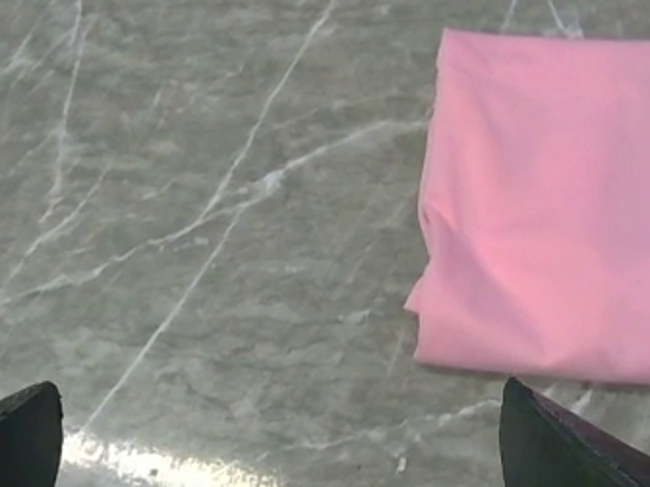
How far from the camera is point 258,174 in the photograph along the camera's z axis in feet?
1.531

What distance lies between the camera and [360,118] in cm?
47.5

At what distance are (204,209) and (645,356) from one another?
0.257m

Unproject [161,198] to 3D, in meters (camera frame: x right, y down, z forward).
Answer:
(-0.101, -0.027, 0.469)

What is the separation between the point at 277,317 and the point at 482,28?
0.750 ft

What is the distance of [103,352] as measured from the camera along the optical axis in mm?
426

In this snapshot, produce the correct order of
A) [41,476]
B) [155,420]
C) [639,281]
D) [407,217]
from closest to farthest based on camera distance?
[41,476], [639,281], [155,420], [407,217]

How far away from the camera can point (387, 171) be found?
45.5 centimetres

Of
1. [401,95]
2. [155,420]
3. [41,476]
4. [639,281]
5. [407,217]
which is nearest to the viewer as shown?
[41,476]

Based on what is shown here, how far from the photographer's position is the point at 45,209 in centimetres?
47.8

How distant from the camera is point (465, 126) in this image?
433 millimetres

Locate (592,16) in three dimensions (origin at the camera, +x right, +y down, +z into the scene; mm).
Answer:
(165, -139, 485)

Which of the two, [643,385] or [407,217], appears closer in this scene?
[643,385]

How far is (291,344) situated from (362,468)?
0.256 feet

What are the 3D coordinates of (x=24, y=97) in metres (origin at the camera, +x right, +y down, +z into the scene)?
(-0.207, -0.100, 0.525)

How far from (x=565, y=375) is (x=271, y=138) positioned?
0.740ft

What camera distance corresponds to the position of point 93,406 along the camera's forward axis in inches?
16.18

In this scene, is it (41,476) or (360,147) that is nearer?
(41,476)

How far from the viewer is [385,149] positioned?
0.461 m

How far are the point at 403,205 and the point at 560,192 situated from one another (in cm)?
8.7

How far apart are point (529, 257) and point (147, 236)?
0.725 feet

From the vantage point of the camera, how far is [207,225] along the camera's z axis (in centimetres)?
45.5
